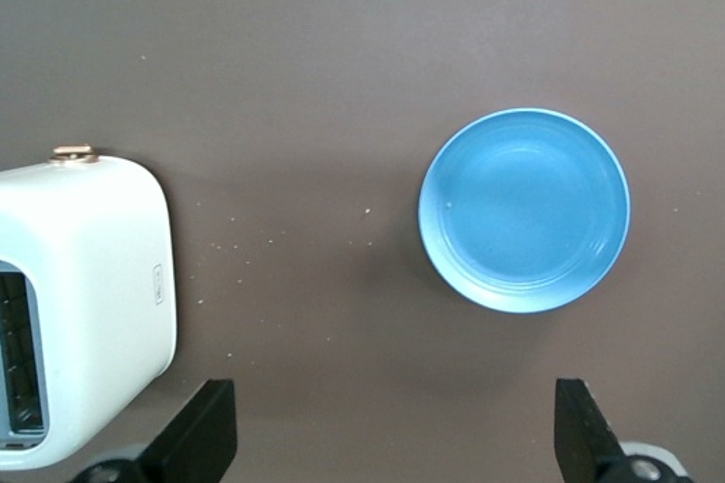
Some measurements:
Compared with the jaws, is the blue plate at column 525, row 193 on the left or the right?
Right.
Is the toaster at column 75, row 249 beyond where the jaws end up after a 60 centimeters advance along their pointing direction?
Nope.
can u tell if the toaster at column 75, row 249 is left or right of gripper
Left.
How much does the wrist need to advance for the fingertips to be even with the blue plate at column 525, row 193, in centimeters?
37.0 centimeters.
